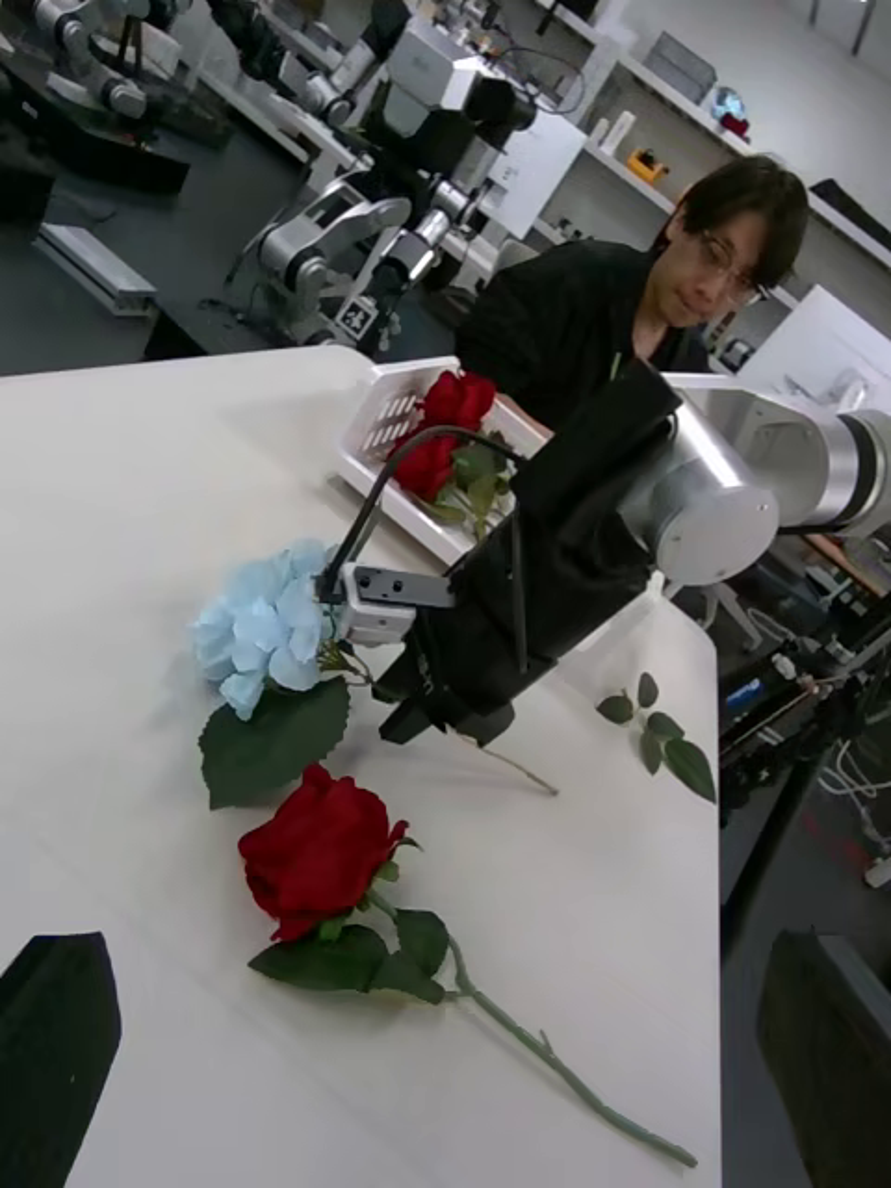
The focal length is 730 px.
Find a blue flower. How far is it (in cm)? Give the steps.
Location: (266, 630)
Opposite edges: (243, 567), (305, 690)
Size in pixels = sqrt((305 - 243)**2 + (690 - 567)**2) = 138 px
True size ~ 8.5 cm
Depth = focal length * true size / size in pixels = 730 * 8.5 / 138 = 45.0 cm
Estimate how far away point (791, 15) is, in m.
4.473
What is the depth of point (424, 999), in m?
0.360
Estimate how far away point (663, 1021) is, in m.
0.476
